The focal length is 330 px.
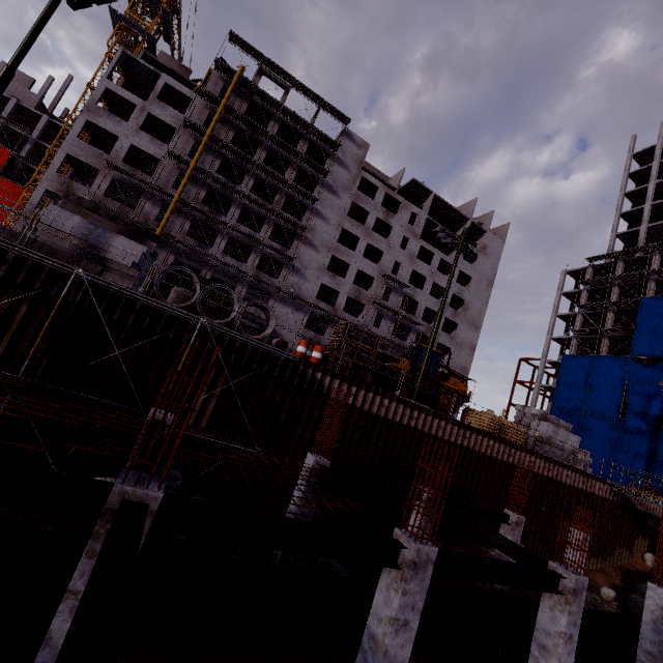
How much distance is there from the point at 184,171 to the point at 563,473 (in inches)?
1709

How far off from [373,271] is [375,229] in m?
8.68

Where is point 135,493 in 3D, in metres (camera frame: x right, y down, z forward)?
(-2.54, 2.09, 4.28)

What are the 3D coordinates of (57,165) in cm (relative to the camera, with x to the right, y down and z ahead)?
(-2569, -1559, 3108)

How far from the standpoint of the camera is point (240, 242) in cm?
3962

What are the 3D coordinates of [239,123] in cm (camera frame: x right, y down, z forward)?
(-1048, -2375, 3791)

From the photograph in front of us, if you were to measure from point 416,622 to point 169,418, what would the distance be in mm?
7218

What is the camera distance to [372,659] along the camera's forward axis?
230 inches

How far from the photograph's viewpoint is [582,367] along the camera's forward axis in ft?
149

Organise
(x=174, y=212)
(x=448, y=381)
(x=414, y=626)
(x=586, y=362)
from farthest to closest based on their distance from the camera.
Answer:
(x=586, y=362)
(x=174, y=212)
(x=448, y=381)
(x=414, y=626)

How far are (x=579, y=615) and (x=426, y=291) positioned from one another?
43144mm

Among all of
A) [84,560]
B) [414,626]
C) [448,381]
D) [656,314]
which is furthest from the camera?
[656,314]

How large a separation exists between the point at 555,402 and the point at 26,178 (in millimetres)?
81672

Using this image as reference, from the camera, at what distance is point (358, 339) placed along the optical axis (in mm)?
17516

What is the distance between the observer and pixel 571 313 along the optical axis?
5194 centimetres

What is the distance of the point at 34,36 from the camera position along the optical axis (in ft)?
40.1

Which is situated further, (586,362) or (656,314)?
(586,362)

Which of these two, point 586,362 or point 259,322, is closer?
point 259,322

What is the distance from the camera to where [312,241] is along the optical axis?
41312 mm

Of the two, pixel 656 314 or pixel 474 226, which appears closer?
pixel 656 314

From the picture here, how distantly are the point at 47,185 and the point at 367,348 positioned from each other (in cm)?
3425

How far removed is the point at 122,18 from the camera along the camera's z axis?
42.5 meters

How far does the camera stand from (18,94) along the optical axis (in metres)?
52.2
